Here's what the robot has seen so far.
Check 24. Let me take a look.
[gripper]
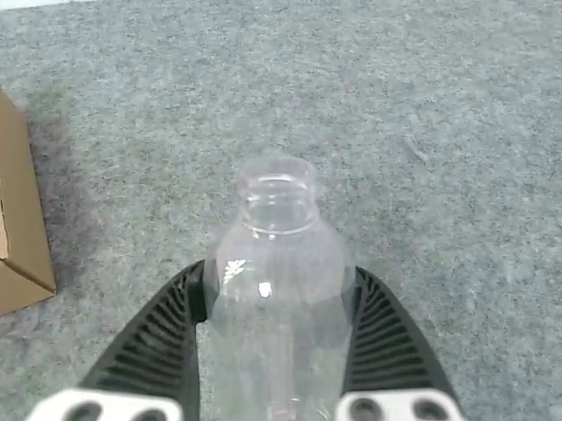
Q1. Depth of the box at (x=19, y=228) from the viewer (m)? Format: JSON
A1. {"value_m": 0.213}

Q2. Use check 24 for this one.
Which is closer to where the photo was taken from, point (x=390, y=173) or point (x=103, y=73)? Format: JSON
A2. {"value": "point (x=390, y=173)"}

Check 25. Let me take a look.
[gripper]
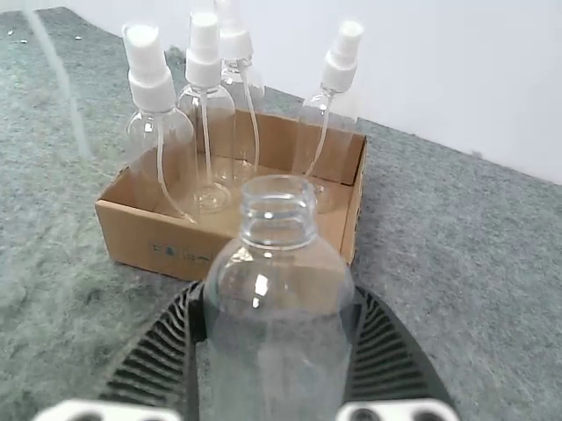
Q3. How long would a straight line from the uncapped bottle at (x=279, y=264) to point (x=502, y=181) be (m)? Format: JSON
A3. {"value_m": 0.388}

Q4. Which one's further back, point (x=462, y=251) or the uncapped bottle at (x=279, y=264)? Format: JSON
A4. {"value": "point (x=462, y=251)"}

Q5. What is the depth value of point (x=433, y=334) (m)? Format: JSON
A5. {"value_m": 0.289}

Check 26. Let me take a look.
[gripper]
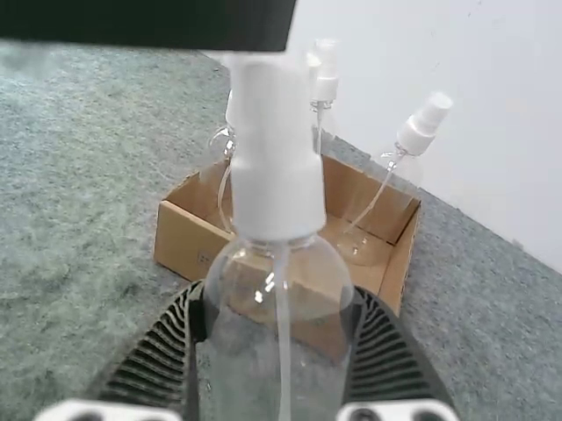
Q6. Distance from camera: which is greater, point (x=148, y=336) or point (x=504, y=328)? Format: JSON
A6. {"value": "point (x=504, y=328)"}

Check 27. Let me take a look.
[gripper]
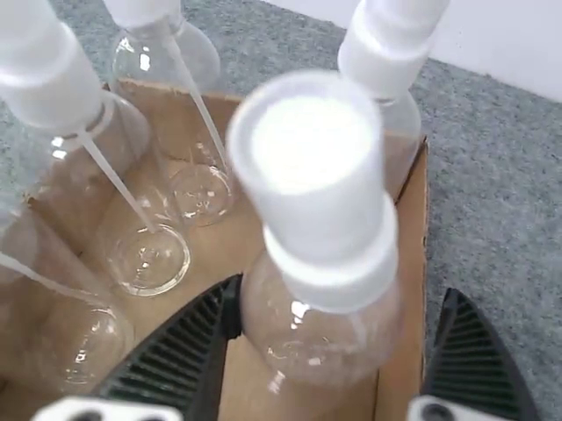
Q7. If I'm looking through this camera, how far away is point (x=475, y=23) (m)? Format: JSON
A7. {"value_m": 0.277}

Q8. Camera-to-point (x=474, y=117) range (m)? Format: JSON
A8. {"value_m": 0.286}

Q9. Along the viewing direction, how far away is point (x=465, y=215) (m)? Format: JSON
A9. {"value_m": 0.250}

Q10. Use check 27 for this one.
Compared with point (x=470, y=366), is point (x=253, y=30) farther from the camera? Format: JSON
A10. {"value": true}

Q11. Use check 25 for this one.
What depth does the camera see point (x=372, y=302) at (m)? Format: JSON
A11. {"value_m": 0.112}

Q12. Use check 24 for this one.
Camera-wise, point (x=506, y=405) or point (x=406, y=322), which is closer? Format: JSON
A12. {"value": "point (x=406, y=322)"}

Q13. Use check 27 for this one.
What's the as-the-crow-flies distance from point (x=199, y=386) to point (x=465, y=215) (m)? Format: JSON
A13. {"value_m": 0.219}

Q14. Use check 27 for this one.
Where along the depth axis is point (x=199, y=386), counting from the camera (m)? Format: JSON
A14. {"value_m": 0.081}

